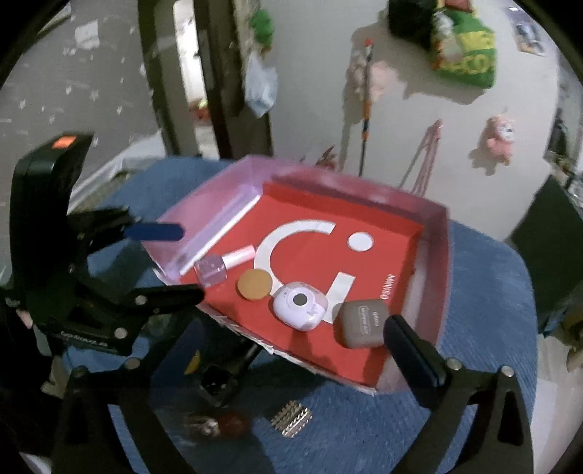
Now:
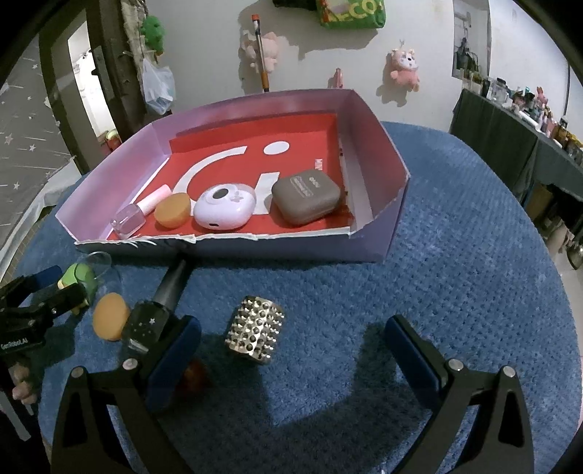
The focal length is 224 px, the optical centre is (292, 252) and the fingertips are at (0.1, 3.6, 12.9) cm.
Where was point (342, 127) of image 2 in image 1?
[425, 234]
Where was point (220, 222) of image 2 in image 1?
[292, 324]
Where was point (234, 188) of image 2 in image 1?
[312, 299]
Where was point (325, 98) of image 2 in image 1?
[416, 204]
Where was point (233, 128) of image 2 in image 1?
[326, 198]
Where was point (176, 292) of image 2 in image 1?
[244, 366]
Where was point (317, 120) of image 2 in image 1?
[404, 223]
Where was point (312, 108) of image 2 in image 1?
[403, 207]
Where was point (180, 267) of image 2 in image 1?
[251, 351]
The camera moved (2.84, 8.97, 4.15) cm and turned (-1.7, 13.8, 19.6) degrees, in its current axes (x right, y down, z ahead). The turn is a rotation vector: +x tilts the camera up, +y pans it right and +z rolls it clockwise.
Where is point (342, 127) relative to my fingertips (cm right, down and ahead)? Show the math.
Same point in image 1: (425, 234)
Lens distortion: too large to triangulate
Depth by eye ≈ 25.0 cm
Right of the camera ≈ 6.5 cm
Down from the camera ≈ -16.1 cm
From the fingertips = (right, down, depth) - fingertips = (6.5, -16.1, 25.0) - (0.1, 3.6, 12.9) = (6.4, -19.7, 12.1) cm
Between the fingers? no
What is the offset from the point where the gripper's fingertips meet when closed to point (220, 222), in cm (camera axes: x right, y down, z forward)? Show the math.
Same point in image 1: (292, 324)
Lens distortion: small
With the camera's turn undone = (292, 324) rotated by (1.7, -13.8, -19.6) degrees = (262, 323)
Shift in y = 323 - 222 = 101 px
Pixels from centre = 323 - 252 = 71 px
Depth = (focal length * move down - pixels from centre * move ahead) / shift = (224 * 8.97 - 71 * 4.15) / 101 = (2009.28 - 294.65) / 101 = 1714.63 / 101 = 17.0 cm
Right of the camera ≈ -5.7 cm
Down from the camera ≈ -2.4 cm
From the fingertips = (right, down, depth) - fingertips = (-5.7, -2.4, 17.0) - (0.1, 3.6, 12.9) = (-5.8, -6.0, 4.1) cm
Between the fingers? no
